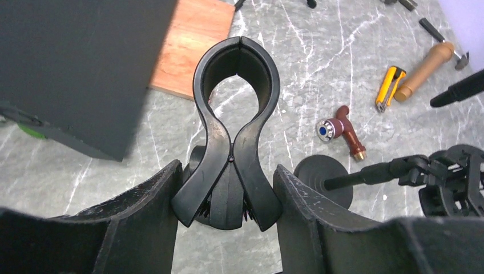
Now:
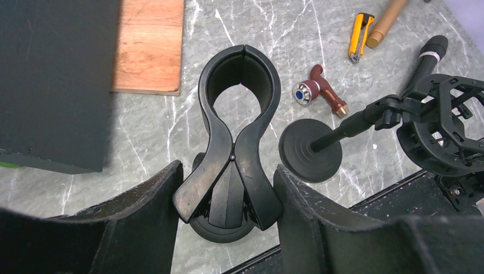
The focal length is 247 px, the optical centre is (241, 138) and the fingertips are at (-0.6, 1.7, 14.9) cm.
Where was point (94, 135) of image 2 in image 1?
[123, 125]
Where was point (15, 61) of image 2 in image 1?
[78, 45]
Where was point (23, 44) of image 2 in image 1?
[88, 30]
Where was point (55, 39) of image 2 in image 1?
[114, 30]
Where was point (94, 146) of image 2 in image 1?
[121, 136]
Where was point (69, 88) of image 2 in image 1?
[114, 77]
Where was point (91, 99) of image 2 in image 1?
[129, 91]
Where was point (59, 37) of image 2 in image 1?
[118, 29]
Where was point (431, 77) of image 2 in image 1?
[461, 147]
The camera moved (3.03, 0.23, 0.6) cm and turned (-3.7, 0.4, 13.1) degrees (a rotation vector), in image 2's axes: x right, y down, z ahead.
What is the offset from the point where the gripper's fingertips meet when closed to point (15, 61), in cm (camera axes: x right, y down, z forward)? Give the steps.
Match in image 1: (78, 45)
Lens distortion: small
Without the rotation = (78, 45) rotated by (3.7, -0.4, -13.1) degrees = (53, 67)
Parallax in x = 53 - 15 = 38 px
Pixels from centre = 53 - 241 = -188 px
Depth = (focal length * move right - pixels from centre * move ahead) / parallax = (247 * 3.03 - (-188) * 0.6) / 38 = (748.41 - (-112.8)) / 38 = 861.21 / 38 = 22.7 cm
Right of the camera: about -21.0 cm
Down from the camera: about -7.1 cm
From the fingertips = (right, down, depth) - fingertips = (-21.0, -7.1, 22.7) - (-0.6, 1.7, 14.9) = (-20.4, -8.8, 7.8) cm
Is that point where the fingertips would close? no
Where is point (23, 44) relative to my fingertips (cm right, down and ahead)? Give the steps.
Match in image 1: (88, 30)
Lens distortion: small
Without the rotation = (88, 30) rotated by (3.7, -0.4, -13.1) degrees = (59, 49)
Parallax in x = 59 - 23 = 36 px
Pixels from centre = 59 - 241 = -182 px
Depth = (focal length * move right - pixels from centre * move ahead) / parallax = (247 * 3.03 - (-182) * 0.6) / 36 = (748.41 - (-109.2)) / 36 = 857.61 / 36 = 23.8 cm
Right of the camera: about -21.3 cm
Down from the camera: about -9.2 cm
From the fingertips = (right, down, depth) - fingertips = (-21.3, -9.2, 23.8) - (-0.6, 1.7, 14.9) = (-20.7, -10.9, 8.9) cm
Is that point where the fingertips would close? no
